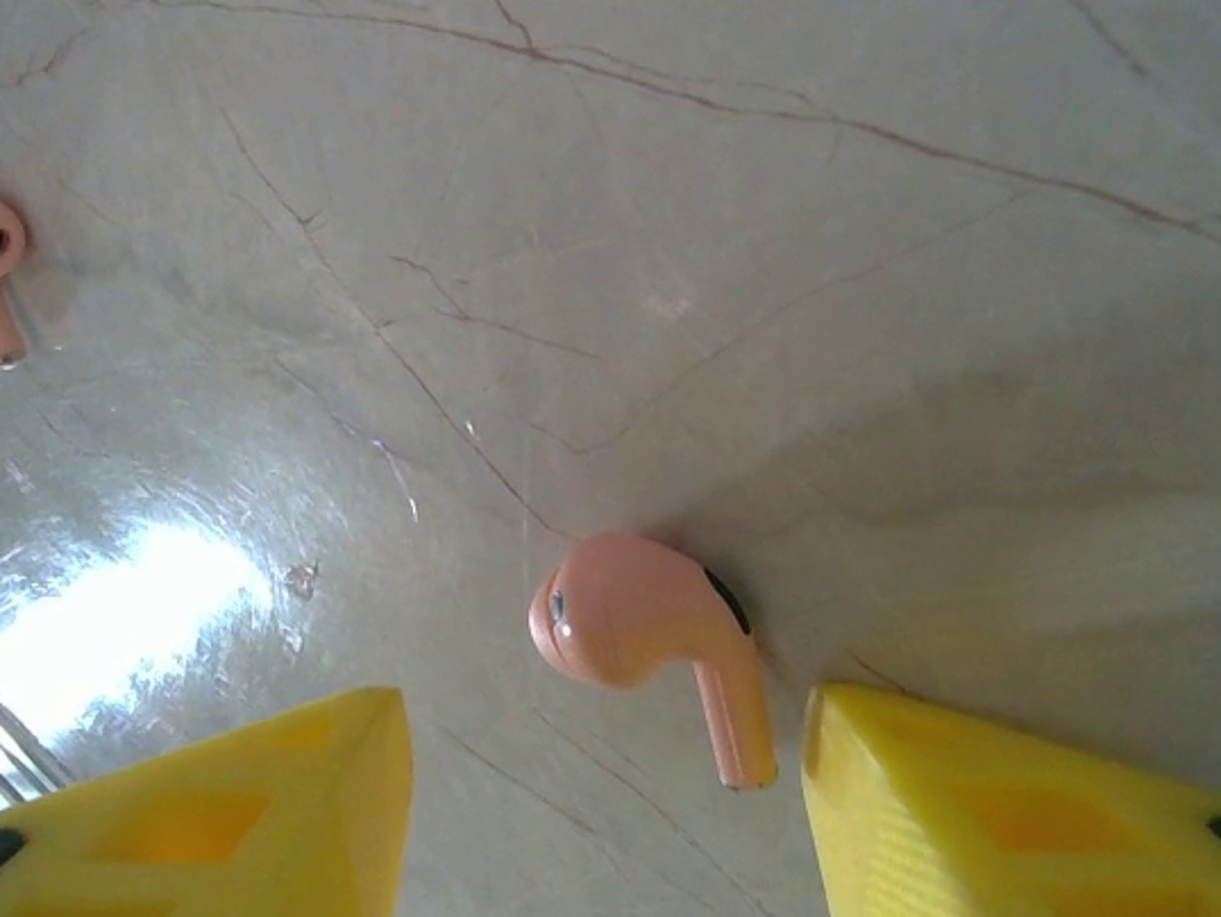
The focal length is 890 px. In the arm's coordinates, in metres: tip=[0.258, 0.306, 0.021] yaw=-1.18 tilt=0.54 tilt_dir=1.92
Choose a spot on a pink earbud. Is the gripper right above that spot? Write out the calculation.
Pink earbud: pixel (629, 607)
Where the gripper would land: (656, 665)
Gap right in the picture ≈ 0.002 m
Gap up in the picture ≈ 0.016 m
Picture right, in the arm's axes = (cos(yaw), sin(yaw)) = (cos(-1.18), sin(-1.18)) = (0.381, -0.925)
Picture up, in the arm's axes = (-sin(yaw), cos(yaw)) = (0.925, 0.381)
Move = gap right * picture right + gap up * picture up = 0.002 * (0.381, -0.925) + 0.016 * (0.925, 0.381) = (0.016, 0.004) m
New position = tip + move = (0.258, 0.306) + (0.016, 0.004) = (0.274, 0.310) m
Length of the move = sqrt(0.016^2 + 0.004^2) = 0.016 m
Lined up (within 0.02 m)? 0.016 < 0.02, so yes
